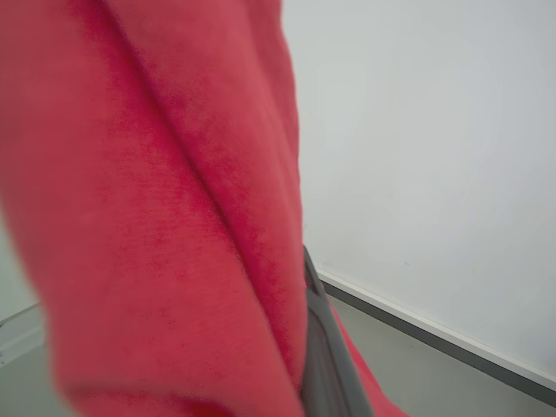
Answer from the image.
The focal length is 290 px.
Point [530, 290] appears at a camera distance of 49.3 centimeters.
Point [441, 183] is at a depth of 54.6 centimeters.
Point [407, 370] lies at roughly 58.6 centimeters from the camera.
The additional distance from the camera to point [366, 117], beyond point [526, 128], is 17.5 centimeters.
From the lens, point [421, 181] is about 57.1 centimeters away.
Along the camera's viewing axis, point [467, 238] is 54.3 centimeters out.
